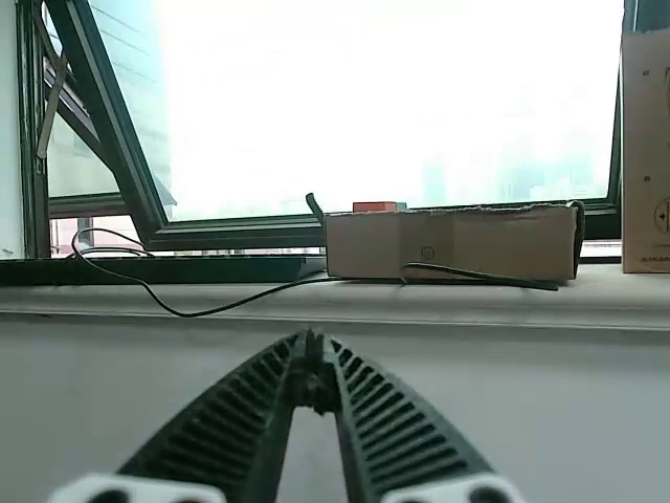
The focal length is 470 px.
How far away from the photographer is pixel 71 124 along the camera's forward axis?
0.86 m

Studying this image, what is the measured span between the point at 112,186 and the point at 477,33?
2.634ft

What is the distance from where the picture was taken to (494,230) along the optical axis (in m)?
0.34

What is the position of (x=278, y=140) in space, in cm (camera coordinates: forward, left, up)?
(81.5, 11.8, 19.2)

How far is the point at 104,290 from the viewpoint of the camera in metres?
0.44

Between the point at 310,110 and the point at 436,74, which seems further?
the point at 310,110

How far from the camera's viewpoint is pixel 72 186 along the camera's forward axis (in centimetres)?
106.2

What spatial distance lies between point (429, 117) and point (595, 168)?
10.02 inches

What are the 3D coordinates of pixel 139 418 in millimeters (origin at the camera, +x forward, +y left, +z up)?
(484, 212, -170)

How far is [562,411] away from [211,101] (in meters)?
0.71

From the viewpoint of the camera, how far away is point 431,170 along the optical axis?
30.12 inches

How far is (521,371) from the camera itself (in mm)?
365

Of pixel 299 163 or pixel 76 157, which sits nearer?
pixel 299 163

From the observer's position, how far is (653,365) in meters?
0.33

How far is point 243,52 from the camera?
2.475ft

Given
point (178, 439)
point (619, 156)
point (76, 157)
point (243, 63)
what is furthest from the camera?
point (76, 157)

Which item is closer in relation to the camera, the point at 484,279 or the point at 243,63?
the point at 484,279

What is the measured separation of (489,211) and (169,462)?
0.29 meters

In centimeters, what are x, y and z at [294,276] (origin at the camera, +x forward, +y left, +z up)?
(40.3, 4.5, -2.0)

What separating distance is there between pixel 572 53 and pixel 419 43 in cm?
20.8

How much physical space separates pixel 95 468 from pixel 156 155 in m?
0.56

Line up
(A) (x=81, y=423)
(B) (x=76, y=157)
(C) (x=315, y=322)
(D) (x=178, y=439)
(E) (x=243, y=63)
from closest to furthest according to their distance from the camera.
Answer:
(D) (x=178, y=439) < (C) (x=315, y=322) < (A) (x=81, y=423) < (E) (x=243, y=63) < (B) (x=76, y=157)

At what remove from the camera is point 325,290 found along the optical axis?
382 mm
